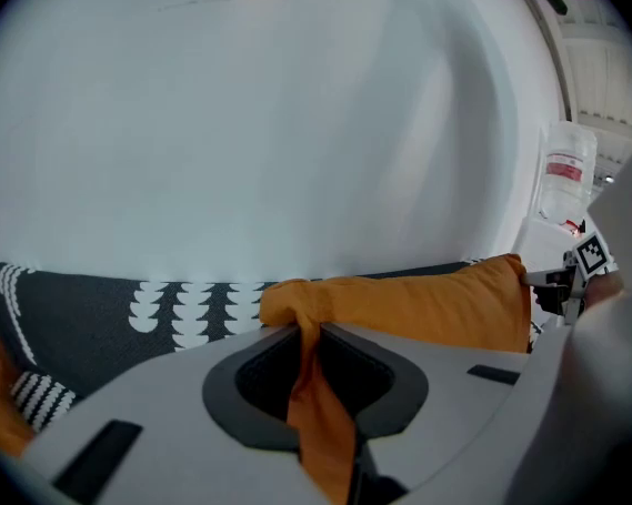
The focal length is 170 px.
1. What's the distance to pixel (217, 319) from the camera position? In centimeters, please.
17.2 centimeters
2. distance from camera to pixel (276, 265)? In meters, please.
0.224 meters
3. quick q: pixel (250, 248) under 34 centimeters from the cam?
yes
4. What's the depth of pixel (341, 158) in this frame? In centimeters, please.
18.1 centimeters
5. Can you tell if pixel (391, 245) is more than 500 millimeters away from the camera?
no
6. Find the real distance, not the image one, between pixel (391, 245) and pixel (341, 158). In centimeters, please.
16.2 centimeters
